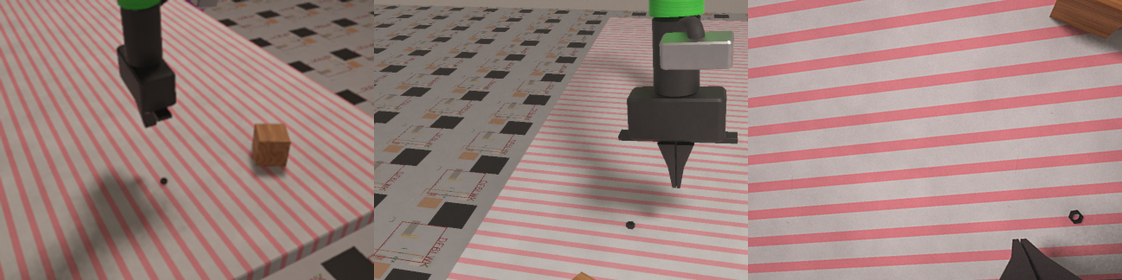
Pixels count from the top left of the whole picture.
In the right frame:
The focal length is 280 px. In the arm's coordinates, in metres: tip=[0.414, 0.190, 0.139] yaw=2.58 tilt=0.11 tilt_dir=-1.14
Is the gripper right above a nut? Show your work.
Nut: pixel (1077, 220)
Where the gripper would land: (1014, 215)
Gap right in the image ≈ 0.051 m
Gap up in the image ≈ -0.004 m
Image right, in the arm's axes = (cos(yaw), sin(yaw)) = (cos(2.58), sin(2.58)) = (-0.846, 0.533)
Image up, in the arm's axes = (-sin(yaw), cos(yaw)) = (-0.533, -0.846)
Move = gap right × image right + gap up × image up = 0.051 × (-0.846, 0.533) + (-0.004) × (-0.533, -0.846) = (-0.041, 0.031) m
New position = tip + move = (0.414, 0.190) + (-0.041, 0.031) = (0.373, 0.221) m
Length of the move = √((-0.041)² + 0.031²) = 0.051 m
Lined up (within 0.02 m)? 0.051 ≥ 0.02, so no
